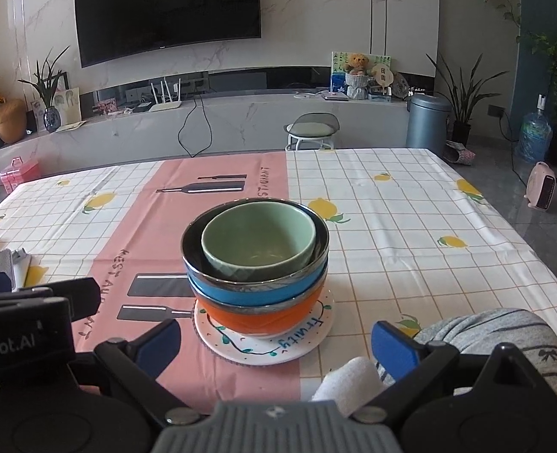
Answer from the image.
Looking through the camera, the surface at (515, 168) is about 6.0 ft away.
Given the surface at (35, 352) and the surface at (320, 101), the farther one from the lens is the surface at (320, 101).
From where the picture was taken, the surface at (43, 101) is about 5.6 ft away.
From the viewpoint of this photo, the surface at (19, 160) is 5.5 ft away.
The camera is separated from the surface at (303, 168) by 2.2 ft.
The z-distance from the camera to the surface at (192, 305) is 1.2 ft.
